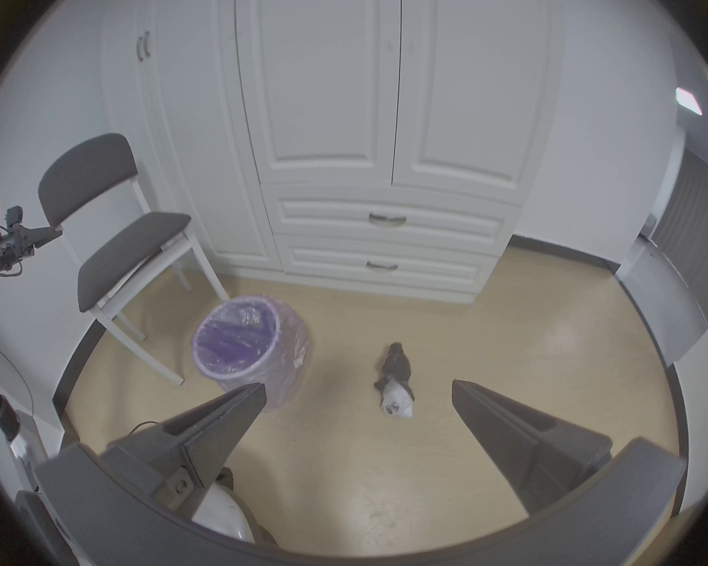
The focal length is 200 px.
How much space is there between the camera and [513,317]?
73.7cm

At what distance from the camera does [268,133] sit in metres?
0.449

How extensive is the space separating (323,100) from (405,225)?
406 mm

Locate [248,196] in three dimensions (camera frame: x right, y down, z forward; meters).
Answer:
(-0.350, -0.287, 0.598)

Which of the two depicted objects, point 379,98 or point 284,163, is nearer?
point 379,98

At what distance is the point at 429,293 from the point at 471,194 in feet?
1.345

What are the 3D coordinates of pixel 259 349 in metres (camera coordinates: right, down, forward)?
(-0.262, 0.186, 0.517)

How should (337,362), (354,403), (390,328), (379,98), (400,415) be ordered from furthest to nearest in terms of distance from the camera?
1. (390,328)
2. (337,362)
3. (354,403)
4. (400,415)
5. (379,98)

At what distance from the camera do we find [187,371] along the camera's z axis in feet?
1.866

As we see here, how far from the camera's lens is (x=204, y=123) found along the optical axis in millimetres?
423

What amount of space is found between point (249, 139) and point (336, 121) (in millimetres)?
259

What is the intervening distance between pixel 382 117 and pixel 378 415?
2.545 ft

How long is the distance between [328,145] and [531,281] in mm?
1187

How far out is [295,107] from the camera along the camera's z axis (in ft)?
1.301

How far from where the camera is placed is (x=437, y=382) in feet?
1.883

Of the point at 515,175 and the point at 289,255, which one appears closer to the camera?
the point at 515,175

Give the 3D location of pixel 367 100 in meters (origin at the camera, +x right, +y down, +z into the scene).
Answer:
(0.032, -0.423, 0.370)

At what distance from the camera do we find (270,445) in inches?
17.26

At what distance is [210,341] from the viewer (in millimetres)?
441

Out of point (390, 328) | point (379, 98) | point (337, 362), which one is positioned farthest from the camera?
point (390, 328)

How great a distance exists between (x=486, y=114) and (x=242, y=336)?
2.797 ft

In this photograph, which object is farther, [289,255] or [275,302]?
[289,255]

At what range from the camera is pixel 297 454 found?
428 millimetres
